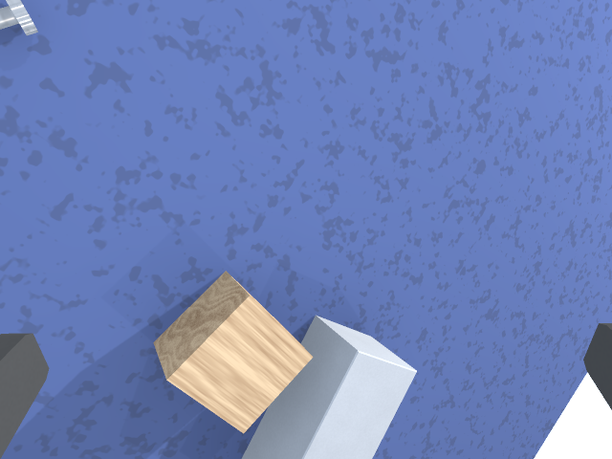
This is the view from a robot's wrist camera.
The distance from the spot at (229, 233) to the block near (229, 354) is 0.040 m.
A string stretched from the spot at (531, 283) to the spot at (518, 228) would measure 0.040 m.
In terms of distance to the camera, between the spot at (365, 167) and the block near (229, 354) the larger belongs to the spot at (365, 167).
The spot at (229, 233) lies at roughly 0.145 m from the camera.
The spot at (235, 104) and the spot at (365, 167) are 0.057 m apart.
